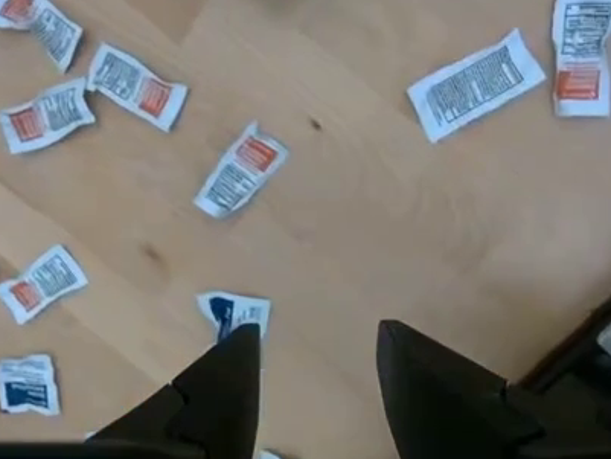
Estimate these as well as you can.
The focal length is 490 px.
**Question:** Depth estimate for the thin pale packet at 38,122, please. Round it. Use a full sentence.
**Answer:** The thin pale packet at 38,122 has a depth from the camera of 0.31 meters.

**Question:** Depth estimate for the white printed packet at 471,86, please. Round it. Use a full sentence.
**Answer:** The white printed packet at 471,86 has a depth from the camera of 0.26 meters.

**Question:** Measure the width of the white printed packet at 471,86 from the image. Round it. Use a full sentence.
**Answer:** To fit around the white printed packet at 471,86, the fingers should spread 0.03 meters.

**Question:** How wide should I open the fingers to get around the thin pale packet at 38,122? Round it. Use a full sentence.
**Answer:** To fit around the thin pale packet at 38,122, the fingers should spread 0.03 meters.

